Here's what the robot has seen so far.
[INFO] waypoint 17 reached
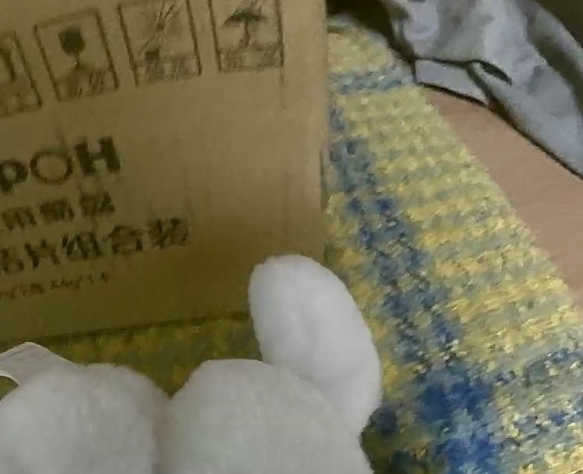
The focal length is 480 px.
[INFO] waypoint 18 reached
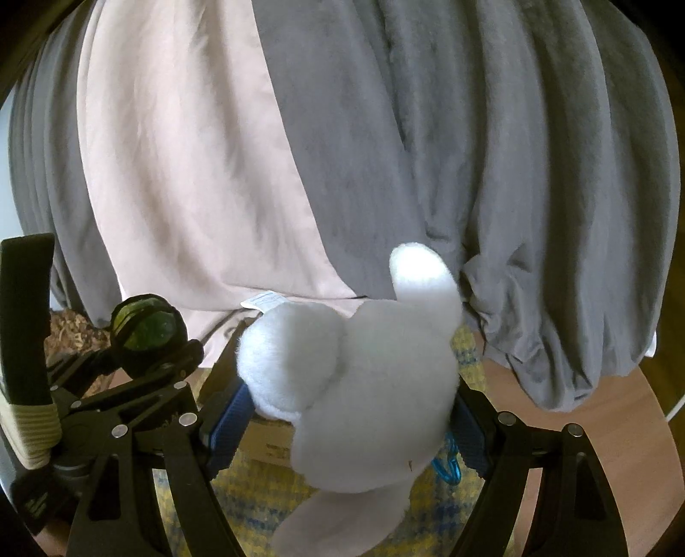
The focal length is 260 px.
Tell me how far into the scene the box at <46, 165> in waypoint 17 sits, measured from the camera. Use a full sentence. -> The distance between the lens and the box at <46, 165> in waypoint 17 is 13.0 cm.
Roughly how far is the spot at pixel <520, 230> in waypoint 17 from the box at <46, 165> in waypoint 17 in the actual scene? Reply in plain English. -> Straight-line distance, the spot at pixel <520, 230> in waypoint 17 to the box at <46, 165> in waypoint 17: 23.1 cm.
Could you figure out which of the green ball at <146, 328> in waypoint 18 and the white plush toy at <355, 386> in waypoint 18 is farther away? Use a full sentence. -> From the camera's viewpoint, the farther of the green ball at <146, 328> in waypoint 18 and the white plush toy at <355, 386> in waypoint 18 is the green ball.
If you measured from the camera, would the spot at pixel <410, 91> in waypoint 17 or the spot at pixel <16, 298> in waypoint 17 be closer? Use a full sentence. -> Between the spot at pixel <410, 91> in waypoint 17 and the spot at pixel <16, 298> in waypoint 17, the lens is nearest to the spot at pixel <16, 298> in waypoint 17.
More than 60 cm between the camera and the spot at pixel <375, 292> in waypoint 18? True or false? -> false
